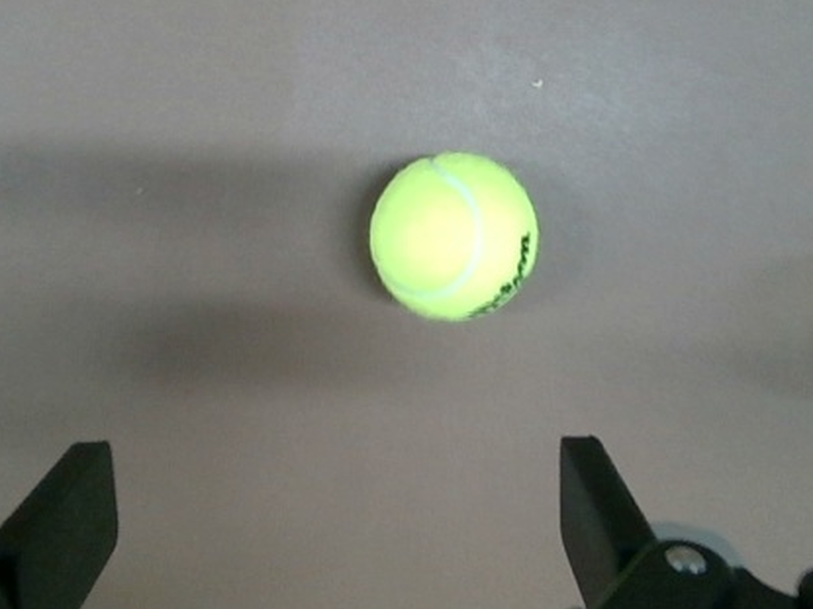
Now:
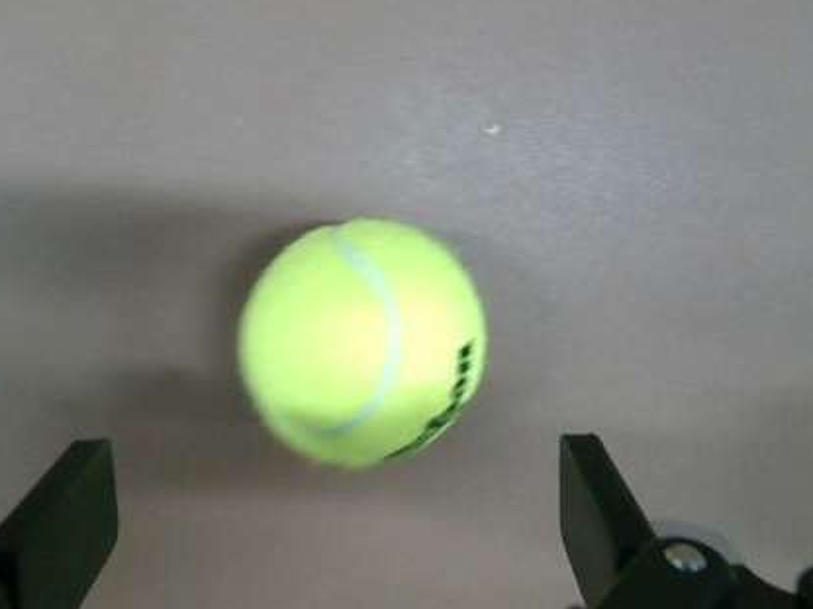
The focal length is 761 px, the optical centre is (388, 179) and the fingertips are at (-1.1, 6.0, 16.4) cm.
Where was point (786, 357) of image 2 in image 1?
[759, 244]
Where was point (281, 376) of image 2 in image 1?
[401, 258]
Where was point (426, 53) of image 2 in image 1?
[486, 28]
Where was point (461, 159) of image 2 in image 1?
[515, 106]
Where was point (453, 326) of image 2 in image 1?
[517, 224]
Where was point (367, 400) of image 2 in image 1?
[461, 271]
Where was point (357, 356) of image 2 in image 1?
[455, 243]
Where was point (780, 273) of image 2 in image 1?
[756, 183]
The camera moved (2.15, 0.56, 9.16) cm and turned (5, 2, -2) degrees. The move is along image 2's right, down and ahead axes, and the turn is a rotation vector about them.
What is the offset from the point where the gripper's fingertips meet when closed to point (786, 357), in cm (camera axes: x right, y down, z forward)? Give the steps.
In image 1: (759, 244)
Lens distortion: small
With the camera's turn undone = (759, 244) rotated by (-5, -2, 2) degrees = (727, 322)
Parallax in x = 727 - 786 = -59 px
Pixels from centre = 727 - 388 = 339 px
Depth = (focal length * move right - pixels from centre * move ahead) / parallax = (761 * 2.15 - 339 * 9.16) / (-59) = (1636.15 - 3105.24) / (-59) = -1469.09 / (-59) = 24.9 cm
Right of the camera = (x - centre x) * depth / focal length = (786 - 388) * 24.9 / 761 = 13.0 cm
Down from the camera = (y - centre y) * depth / focal length = (357 - 179) * 24.9 / 761 = 5.8 cm
Offset = (right, down, depth) - fingertips = (13.0, 5.8, 24.9) - (-1.1, 6.0, 16.4) = (14.1, -0.2, 8.5) cm
Is that point where the fingertips would close? no
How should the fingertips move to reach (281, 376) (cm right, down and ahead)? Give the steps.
In image 1: (401, 258)
Lens distortion: small
With the camera's turn undone = (401, 258) rotated by (-5, -2, 2) degrees = (370, 326)
Parallax in x = 370 - 281 = 89 px
Pixels from centre = 370 - 388 = -18 px
Depth = (focal length * move right - pixels from centre * move ahead) / parallax = (761 * 2.15 - (-18) * 9.16) / 89 = (1636.15 - (-164.88)) / 89 = 1801.03 / 89 = 20.2 cm
Right of the camera = (x - centre x) * depth / focal length = (281 - 388) * 20.2 / 761 = -2.8 cm
Down from the camera = (y - centre y) * depth / focal length = (376 - 179) * 20.2 / 761 = 5.2 cm
Offset = (right, down, depth) - fingertips = (-2.8, 5.2, 20.2) - (-1.1, 6.0, 16.4) = (-1.7, -0.8, 3.8) cm
Is that point where the fingertips would close? no
